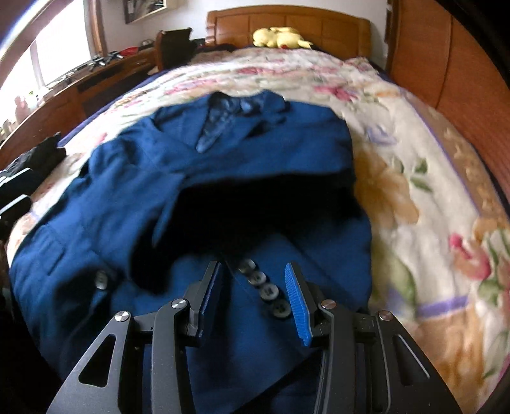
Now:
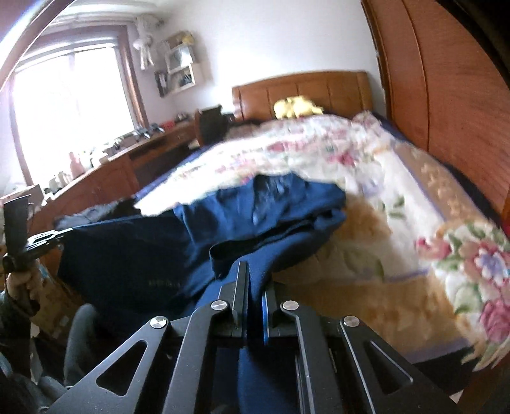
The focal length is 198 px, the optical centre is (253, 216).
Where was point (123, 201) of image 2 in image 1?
[44, 141]
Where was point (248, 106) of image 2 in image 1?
[223, 32]
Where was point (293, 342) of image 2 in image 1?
on the gripper
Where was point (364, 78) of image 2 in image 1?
[366, 27]
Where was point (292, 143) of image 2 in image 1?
[268, 69]
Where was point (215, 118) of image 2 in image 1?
[181, 42]
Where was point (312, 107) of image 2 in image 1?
[299, 40]
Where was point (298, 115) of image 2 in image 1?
[280, 45]
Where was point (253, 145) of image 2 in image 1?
[219, 67]
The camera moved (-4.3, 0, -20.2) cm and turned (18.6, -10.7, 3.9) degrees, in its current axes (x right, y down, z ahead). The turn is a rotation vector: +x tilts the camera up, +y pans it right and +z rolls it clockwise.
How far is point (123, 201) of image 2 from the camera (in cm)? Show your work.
In image 1: (44, 141)
Lens distortion: too large to triangulate
Depth: about 61.3 cm
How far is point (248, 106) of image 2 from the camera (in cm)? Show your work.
In image 1: (223, 32)
Lens distortion: too large to triangulate
Depth: about 181.1 cm
